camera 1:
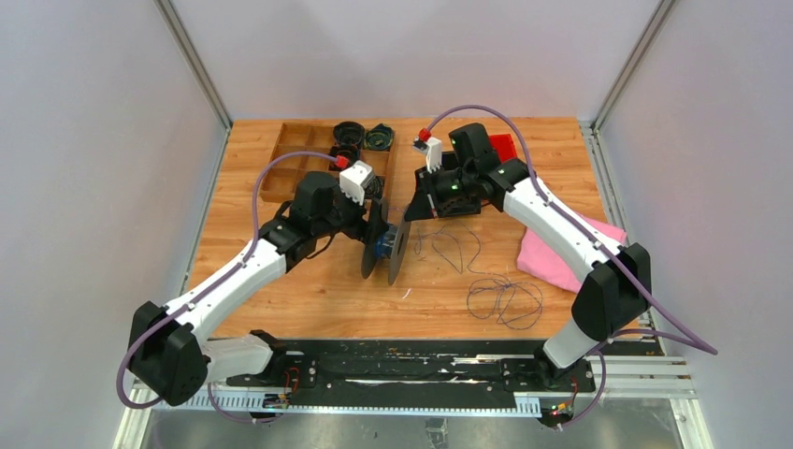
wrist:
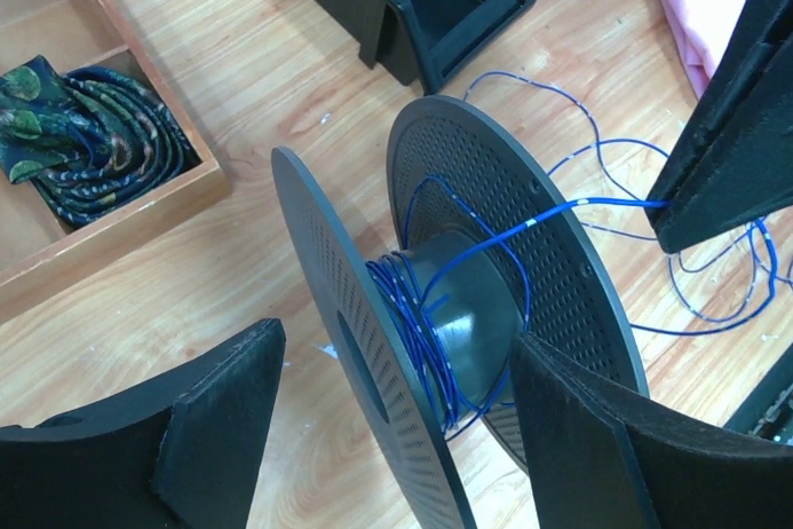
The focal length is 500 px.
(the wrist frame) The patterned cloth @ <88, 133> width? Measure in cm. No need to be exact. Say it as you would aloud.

Eight centimetres.

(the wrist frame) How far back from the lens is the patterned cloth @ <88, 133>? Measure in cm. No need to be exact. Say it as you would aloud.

Twenty-five centimetres.

